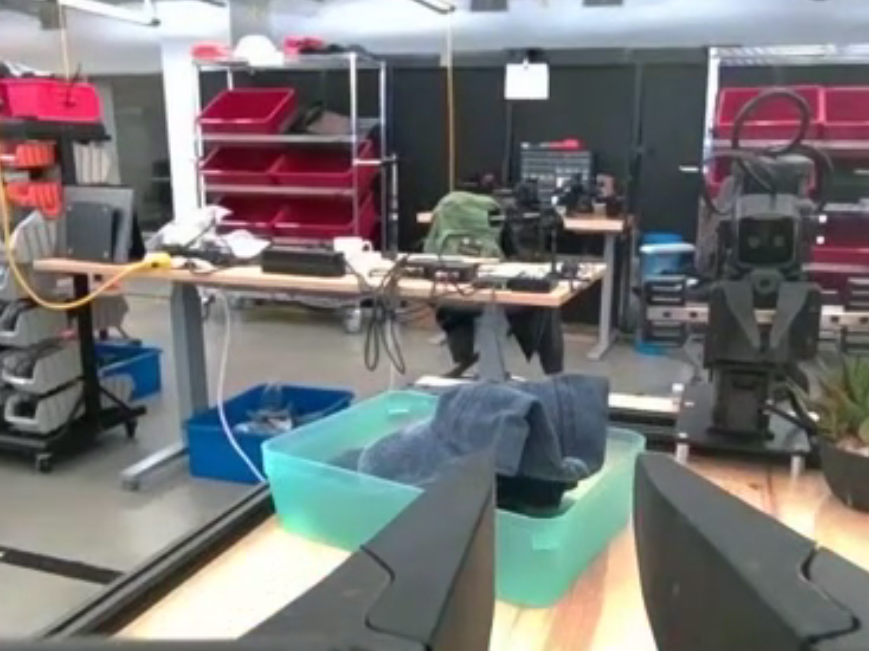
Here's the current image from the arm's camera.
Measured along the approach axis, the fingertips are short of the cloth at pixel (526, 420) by 39 cm.
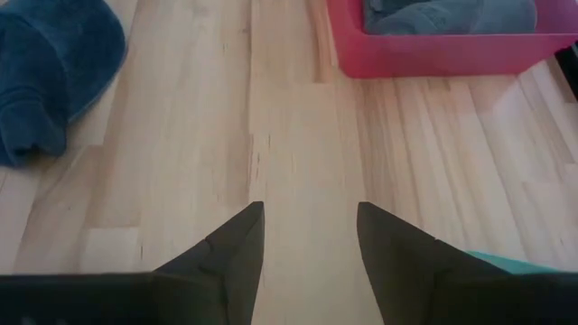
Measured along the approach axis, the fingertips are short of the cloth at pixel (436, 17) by 20 cm.
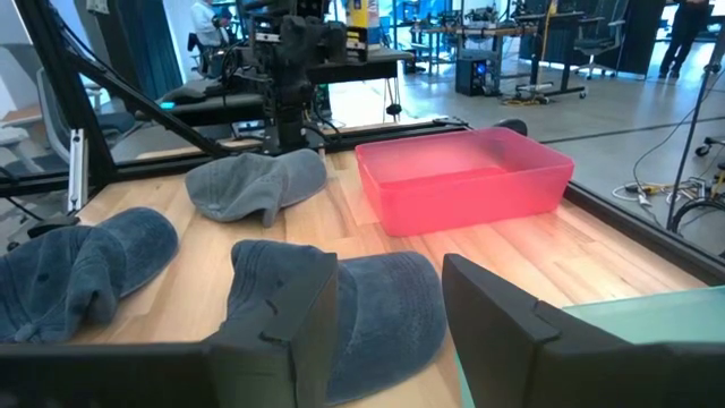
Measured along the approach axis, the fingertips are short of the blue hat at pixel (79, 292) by 17 cm.
